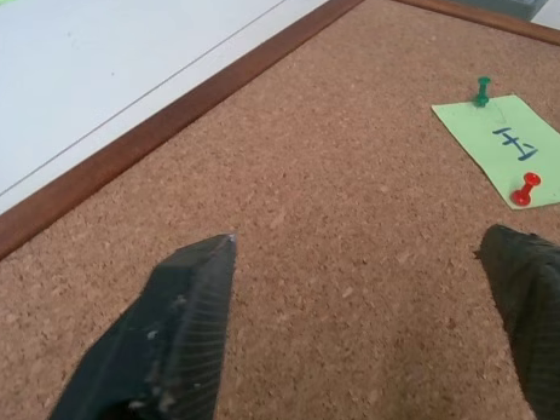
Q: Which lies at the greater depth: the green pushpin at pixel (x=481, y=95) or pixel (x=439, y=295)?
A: The green pushpin at pixel (x=481, y=95) is more distant.
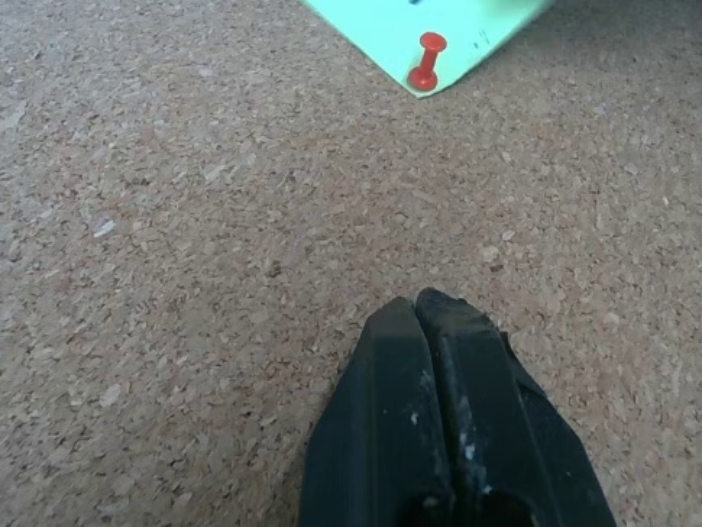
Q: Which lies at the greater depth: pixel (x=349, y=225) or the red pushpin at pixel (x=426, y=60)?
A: The red pushpin at pixel (x=426, y=60) is more distant.
